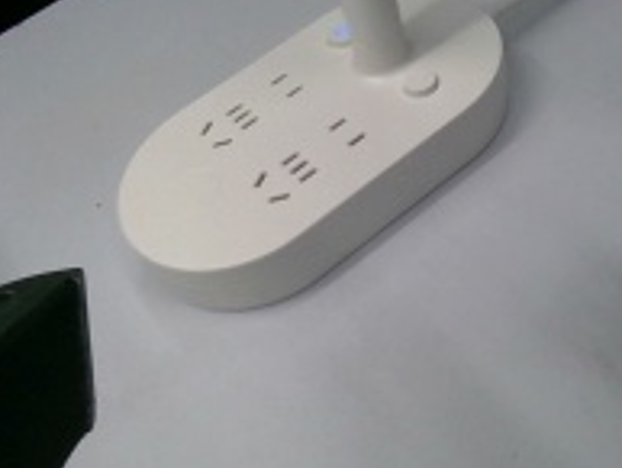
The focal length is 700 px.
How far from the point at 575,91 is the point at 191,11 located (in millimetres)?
235

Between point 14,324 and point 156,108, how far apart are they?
31.0 centimetres

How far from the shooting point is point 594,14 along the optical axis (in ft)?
1.08

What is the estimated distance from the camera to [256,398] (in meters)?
0.25

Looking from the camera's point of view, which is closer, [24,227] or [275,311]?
[275,311]

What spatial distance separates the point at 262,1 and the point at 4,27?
0.22 metres

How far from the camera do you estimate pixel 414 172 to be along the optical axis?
0.894 ft

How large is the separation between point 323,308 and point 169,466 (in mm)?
79

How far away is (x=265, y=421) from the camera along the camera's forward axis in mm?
247

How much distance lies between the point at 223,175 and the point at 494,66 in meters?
0.12

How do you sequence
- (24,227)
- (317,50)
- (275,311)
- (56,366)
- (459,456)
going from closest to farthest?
(56,366), (459,456), (275,311), (317,50), (24,227)

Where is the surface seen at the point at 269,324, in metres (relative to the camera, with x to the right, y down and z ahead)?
(-0.016, 0.035, 0.272)

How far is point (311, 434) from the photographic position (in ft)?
0.78

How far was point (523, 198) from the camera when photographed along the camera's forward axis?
10.77 inches

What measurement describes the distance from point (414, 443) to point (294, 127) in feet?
0.44

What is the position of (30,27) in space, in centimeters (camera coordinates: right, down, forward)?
(-18.1, -13.4, 46.6)

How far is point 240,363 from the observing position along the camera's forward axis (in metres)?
0.27

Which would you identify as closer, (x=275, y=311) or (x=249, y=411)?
(x=249, y=411)

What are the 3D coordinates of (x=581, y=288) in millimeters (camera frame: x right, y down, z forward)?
(96, 19, 242)

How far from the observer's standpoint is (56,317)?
87 mm

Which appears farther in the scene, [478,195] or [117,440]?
[478,195]

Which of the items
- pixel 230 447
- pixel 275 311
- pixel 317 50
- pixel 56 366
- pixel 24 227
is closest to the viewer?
pixel 56 366

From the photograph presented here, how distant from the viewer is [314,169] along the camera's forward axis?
10.70 inches
